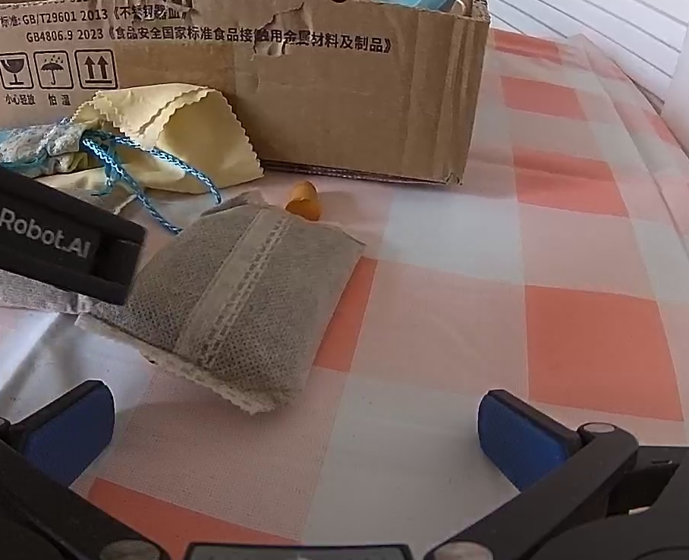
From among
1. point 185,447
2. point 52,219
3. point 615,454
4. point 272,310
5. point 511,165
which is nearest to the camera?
point 615,454

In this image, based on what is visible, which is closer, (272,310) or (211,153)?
(272,310)

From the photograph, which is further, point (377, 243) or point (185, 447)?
point (377, 243)

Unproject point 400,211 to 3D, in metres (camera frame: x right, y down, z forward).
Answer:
(0.023, -0.029, 0.235)

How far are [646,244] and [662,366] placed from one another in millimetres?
75

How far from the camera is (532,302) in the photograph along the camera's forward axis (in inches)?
7.77

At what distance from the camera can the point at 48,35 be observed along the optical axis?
0.212 meters

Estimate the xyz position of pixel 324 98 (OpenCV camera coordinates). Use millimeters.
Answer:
(-8, -73, 219)

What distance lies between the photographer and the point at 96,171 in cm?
21.4

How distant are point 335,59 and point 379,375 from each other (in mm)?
121

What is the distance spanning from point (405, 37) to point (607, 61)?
13.61 inches

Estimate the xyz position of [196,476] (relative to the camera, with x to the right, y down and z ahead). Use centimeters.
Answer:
(-3.8, 5.1, 13.7)

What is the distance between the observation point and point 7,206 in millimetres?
100

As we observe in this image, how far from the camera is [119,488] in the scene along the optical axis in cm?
13.0

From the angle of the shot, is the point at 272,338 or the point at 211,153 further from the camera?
the point at 211,153

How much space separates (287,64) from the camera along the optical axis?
0.212 m

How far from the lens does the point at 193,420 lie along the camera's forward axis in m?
0.150

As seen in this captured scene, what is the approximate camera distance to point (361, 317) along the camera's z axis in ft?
0.616

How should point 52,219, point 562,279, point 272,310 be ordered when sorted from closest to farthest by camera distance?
1. point 52,219
2. point 272,310
3. point 562,279

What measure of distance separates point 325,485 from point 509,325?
0.283 feet

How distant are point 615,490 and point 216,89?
0.676 ft

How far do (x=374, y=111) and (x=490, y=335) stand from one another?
0.100 meters

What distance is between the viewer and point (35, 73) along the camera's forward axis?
0.740 ft
